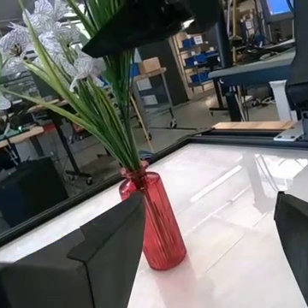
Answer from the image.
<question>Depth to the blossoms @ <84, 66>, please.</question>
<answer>~10.1 in</answer>
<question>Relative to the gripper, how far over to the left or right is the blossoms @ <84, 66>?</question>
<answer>left: 4.1 in</answer>
